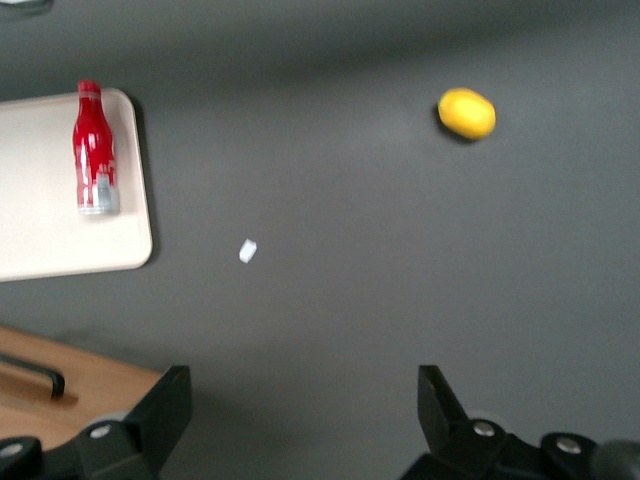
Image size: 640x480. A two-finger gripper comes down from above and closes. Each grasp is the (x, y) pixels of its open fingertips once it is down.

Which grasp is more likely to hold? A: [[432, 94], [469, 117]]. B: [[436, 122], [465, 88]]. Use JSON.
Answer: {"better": "B", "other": "finger_hits_object"}

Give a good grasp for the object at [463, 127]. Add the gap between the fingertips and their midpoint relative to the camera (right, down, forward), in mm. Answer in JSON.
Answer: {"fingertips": [[447, 91], [482, 141]], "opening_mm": 89, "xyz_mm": [202, -179, 553]}

